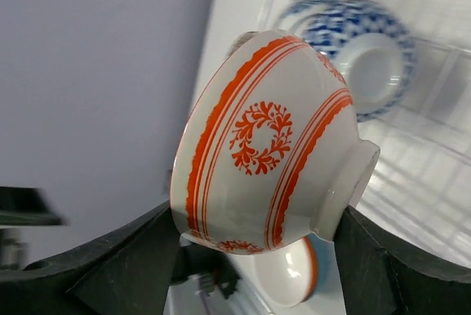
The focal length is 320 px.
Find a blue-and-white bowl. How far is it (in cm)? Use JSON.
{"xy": [362, 38], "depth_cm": 26.2}
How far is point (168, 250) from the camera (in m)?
0.129
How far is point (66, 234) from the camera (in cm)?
81.0
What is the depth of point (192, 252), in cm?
65.8
